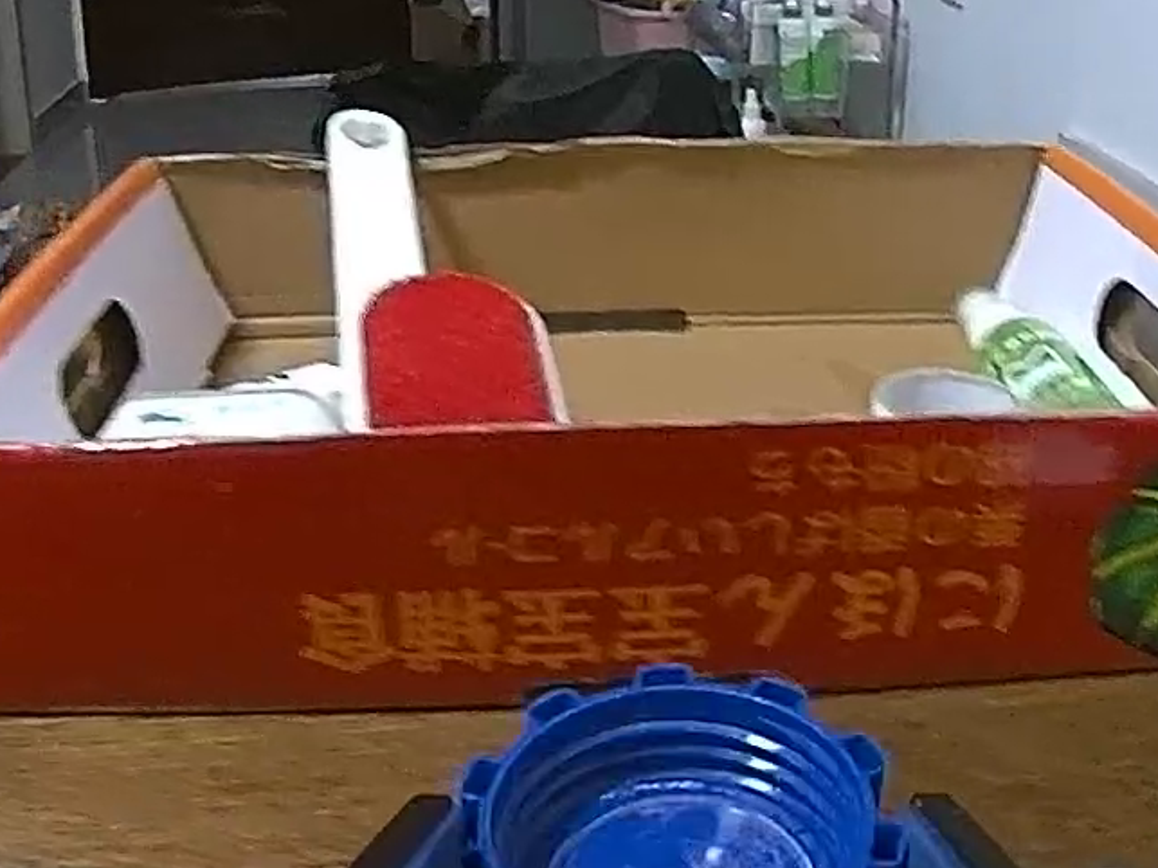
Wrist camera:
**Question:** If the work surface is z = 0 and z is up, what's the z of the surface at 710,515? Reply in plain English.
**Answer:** It's 5.0 cm up.

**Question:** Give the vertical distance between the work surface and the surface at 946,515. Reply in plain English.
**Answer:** Its height is 4.8 cm.

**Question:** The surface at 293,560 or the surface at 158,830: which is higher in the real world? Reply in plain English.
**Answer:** The surface at 293,560 is higher.

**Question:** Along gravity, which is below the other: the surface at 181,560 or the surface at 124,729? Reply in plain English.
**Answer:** It's the surface at 124,729.

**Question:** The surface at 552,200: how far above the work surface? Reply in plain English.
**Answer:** Its height is 4.6 cm.

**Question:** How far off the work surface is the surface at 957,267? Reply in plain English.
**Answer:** It's 2.1 cm up.

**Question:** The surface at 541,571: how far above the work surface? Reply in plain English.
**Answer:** It's 3.8 cm up.

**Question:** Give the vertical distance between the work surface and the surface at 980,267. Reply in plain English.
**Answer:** Its height is 2.1 cm.

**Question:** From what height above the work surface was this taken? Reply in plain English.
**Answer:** It's 18.5 cm up.

